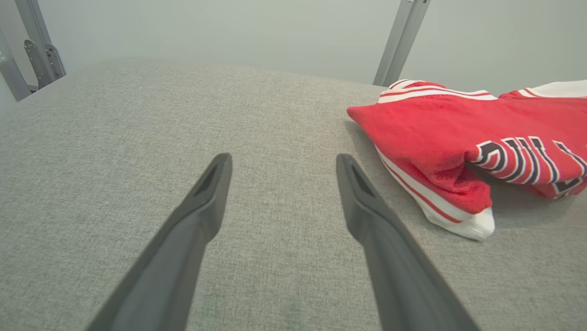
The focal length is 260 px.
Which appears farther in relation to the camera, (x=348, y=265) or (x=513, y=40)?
(x=513, y=40)

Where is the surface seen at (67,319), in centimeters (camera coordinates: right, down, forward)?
(-12.6, 8.7, 13.7)

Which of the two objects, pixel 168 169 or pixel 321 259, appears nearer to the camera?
pixel 321 259

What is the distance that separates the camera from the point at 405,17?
25.47 inches

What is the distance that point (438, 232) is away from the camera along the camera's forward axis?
212 millimetres

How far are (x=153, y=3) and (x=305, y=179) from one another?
0.69m

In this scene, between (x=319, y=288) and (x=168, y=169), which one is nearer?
(x=319, y=288)

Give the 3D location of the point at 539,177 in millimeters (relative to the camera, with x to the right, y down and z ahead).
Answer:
(184, 9, 201)

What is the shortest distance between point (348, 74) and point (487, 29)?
14.43 inches

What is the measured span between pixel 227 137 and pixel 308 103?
0.13 m

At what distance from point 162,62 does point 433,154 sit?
403 millimetres

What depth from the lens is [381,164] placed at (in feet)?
0.85

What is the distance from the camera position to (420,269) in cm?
6.4

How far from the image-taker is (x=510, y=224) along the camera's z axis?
0.752 ft

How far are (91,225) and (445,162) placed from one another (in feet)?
0.85

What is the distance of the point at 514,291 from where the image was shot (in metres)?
0.19

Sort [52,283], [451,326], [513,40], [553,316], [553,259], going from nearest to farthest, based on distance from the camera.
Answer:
[451,326], [52,283], [553,316], [553,259], [513,40]

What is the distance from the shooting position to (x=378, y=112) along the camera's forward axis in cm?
25.8

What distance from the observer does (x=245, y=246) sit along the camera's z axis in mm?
181

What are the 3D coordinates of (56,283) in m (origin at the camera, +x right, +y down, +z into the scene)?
(-0.143, 0.072, 0.146)

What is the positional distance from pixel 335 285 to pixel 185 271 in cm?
13.2

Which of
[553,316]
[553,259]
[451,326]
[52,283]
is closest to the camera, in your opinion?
[451,326]

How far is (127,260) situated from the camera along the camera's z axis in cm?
16.2
